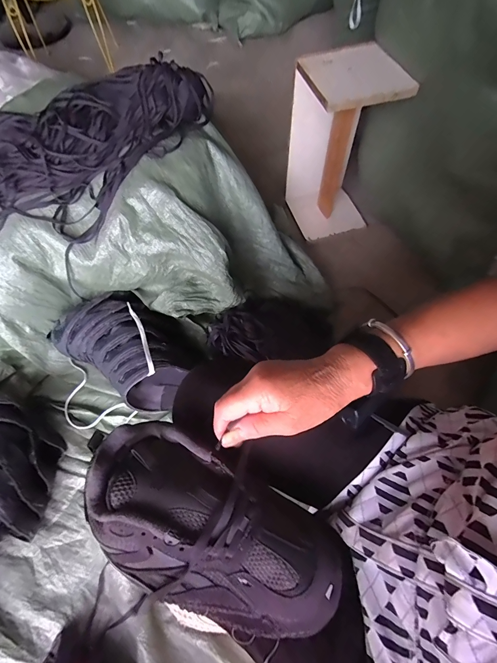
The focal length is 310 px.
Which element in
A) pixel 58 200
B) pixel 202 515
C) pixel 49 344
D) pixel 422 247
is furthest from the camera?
pixel 422 247

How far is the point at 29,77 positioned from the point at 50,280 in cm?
106.4

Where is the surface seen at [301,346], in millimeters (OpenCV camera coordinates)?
(121, 35, 714)

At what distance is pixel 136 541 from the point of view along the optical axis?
0.820 feet

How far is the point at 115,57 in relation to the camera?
5.471 ft

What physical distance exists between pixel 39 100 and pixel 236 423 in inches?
41.26

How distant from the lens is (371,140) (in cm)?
89.0

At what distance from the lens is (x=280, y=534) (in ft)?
0.886

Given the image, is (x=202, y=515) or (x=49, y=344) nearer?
(x=202, y=515)

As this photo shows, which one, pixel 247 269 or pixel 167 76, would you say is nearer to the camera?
pixel 167 76

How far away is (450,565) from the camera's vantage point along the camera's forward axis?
19.5cm

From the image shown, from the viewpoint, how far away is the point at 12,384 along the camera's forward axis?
78.3 centimetres

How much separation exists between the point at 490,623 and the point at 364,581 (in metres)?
0.133

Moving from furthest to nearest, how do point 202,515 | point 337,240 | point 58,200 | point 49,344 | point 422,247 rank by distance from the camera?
point 337,240 > point 422,247 > point 49,344 > point 58,200 > point 202,515

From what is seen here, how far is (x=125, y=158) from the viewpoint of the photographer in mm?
648

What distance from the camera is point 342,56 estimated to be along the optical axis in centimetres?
71.7

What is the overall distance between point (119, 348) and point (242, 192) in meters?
0.474

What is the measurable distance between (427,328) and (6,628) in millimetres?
874

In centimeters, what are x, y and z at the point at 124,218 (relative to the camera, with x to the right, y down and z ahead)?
(-25.3, -23.1, 63.7)

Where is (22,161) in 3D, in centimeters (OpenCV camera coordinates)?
(-48.1, -36.2, 66.5)

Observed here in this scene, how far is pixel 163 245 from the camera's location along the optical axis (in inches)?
25.92

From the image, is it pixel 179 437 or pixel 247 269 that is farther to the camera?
pixel 247 269

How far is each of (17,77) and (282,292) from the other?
133.5 centimetres
